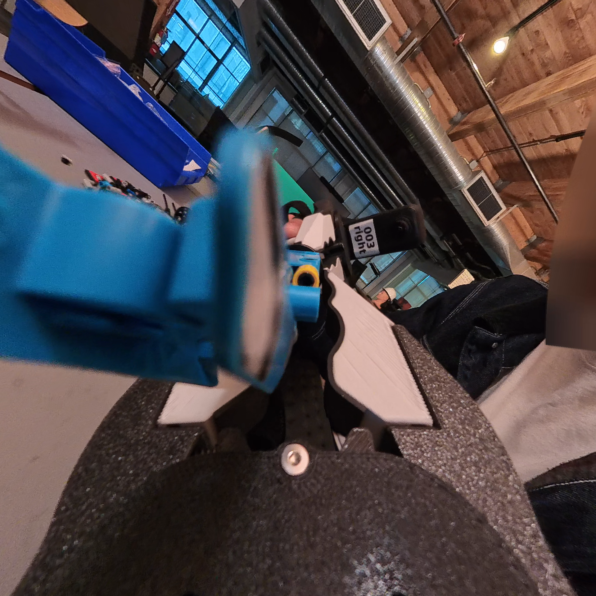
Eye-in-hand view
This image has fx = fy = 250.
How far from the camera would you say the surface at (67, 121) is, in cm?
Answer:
Approximately 40 centimetres
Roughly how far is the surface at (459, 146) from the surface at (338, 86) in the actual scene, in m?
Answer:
Approximately 2.27 metres
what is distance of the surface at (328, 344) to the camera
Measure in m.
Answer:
Approximately 0.40 metres
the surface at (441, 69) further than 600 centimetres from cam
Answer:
No
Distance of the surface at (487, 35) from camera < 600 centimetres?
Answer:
Yes
